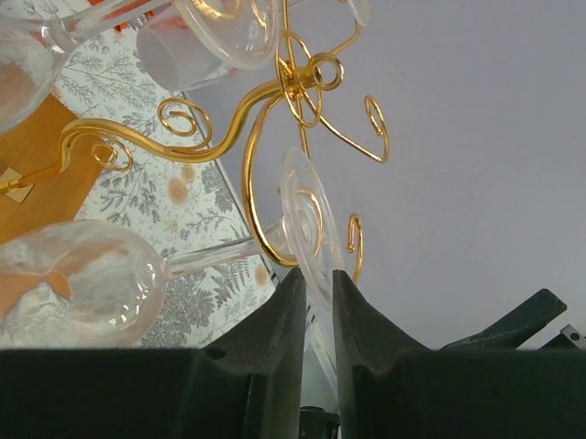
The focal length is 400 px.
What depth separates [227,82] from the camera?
67.5 centimetres

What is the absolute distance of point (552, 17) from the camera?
18.95 inches

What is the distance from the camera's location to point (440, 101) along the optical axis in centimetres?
58.3

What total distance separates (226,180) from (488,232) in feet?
1.520

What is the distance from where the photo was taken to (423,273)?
0.745 meters

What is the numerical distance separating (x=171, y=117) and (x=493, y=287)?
24.77 inches

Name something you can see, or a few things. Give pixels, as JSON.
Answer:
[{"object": "clear wine glass", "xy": [53, 284]}]

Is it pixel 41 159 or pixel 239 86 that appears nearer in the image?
pixel 41 159

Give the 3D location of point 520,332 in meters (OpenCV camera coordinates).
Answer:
(0.168, 0.083, 0.275)

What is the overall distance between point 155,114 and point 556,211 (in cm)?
63.0

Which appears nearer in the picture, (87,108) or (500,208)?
(87,108)

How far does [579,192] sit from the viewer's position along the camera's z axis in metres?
0.566

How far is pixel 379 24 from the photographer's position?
0.562 metres

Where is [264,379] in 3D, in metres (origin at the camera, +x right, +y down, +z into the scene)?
(-0.004, 0.020, 0.050)

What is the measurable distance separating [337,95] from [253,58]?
1.701 ft

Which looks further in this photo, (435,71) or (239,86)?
(239,86)

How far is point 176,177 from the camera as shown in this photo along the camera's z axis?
59.3 centimetres

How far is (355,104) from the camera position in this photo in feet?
2.071
